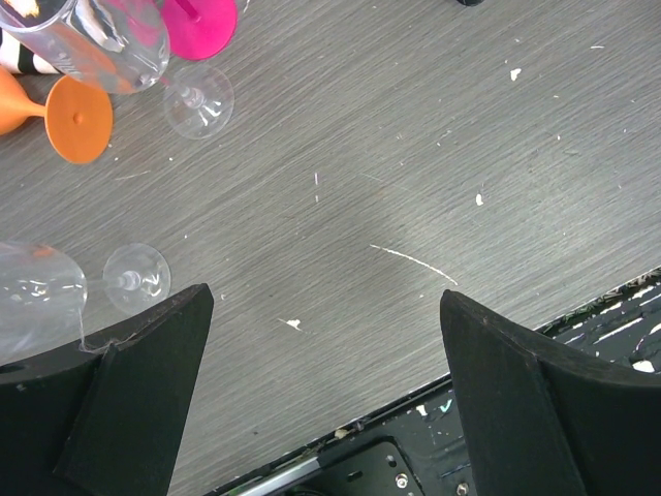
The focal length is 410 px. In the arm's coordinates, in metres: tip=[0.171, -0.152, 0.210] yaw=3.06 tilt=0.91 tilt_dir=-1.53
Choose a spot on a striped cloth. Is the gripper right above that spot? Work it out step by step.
Striped cloth: at (31, 66)
Spot straight below the gripper: (361, 275)
Offset right in the picture ~ -0.313 m
Offset up in the picture ~ 0.192 m
Picture right, in the arm's axes = (cos(yaw), sin(yaw)) = (cos(3.06), sin(3.06)) = (-0.997, 0.082)
Picture up, in the arm's axes = (-sin(yaw), cos(yaw)) = (-0.082, -0.997)
Move = offset right * picture right + offset up * picture up = -0.313 * (-0.997, 0.082) + 0.192 * (-0.082, -0.997) = (0.296, -0.217) m
Goal = tip + move = (0.171, -0.152) + (0.296, -0.217) = (0.467, -0.369) m
Distance to move = sqrt(0.296**2 + (-0.217)**2) = 0.367 m
Lined up (within 0.02 m)? 0.367 >= 0.02, so no
